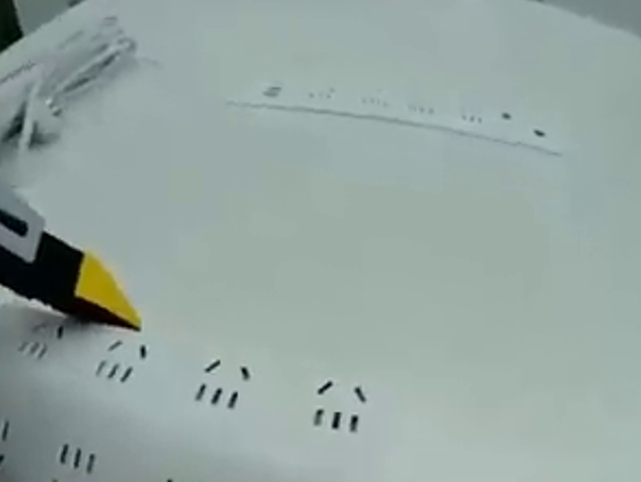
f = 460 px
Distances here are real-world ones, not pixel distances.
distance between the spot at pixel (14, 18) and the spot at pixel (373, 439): 3246 mm
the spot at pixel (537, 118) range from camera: 378 mm
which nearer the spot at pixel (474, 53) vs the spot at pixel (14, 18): the spot at pixel (474, 53)
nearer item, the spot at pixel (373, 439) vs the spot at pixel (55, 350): the spot at pixel (373, 439)
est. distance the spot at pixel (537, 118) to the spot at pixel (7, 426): 443 mm
